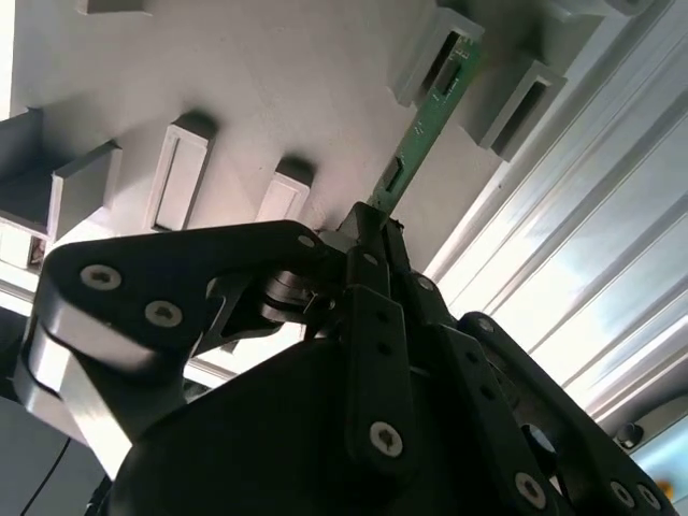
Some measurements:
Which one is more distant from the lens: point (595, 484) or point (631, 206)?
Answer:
point (631, 206)
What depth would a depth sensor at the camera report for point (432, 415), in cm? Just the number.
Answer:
8.4
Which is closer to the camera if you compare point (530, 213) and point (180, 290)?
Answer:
point (180, 290)
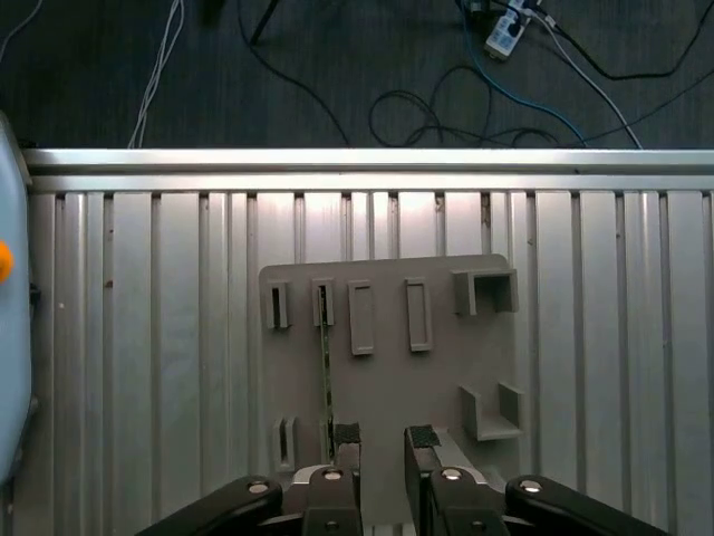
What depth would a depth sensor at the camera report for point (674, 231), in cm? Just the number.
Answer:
38.4
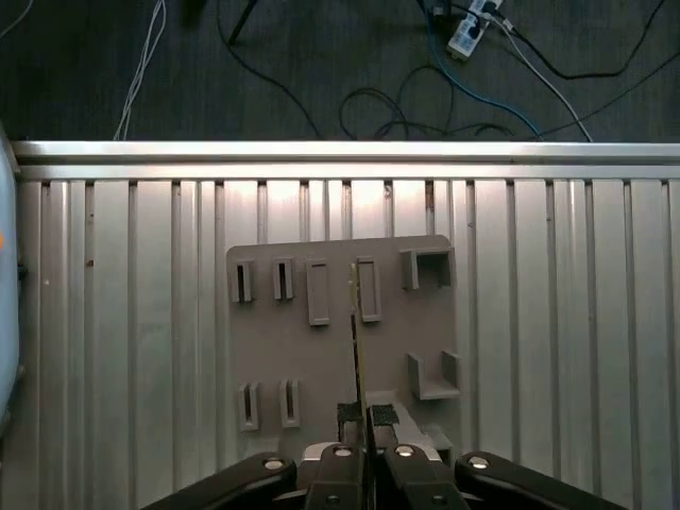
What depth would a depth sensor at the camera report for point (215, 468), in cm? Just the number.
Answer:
37.9
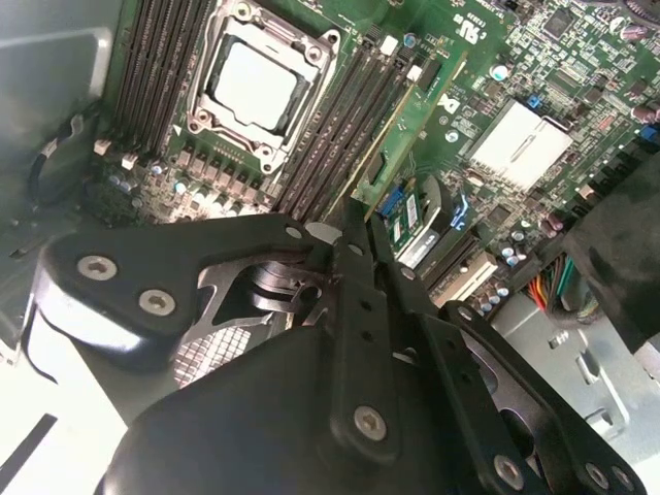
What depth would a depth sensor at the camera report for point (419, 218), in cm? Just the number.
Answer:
22.3
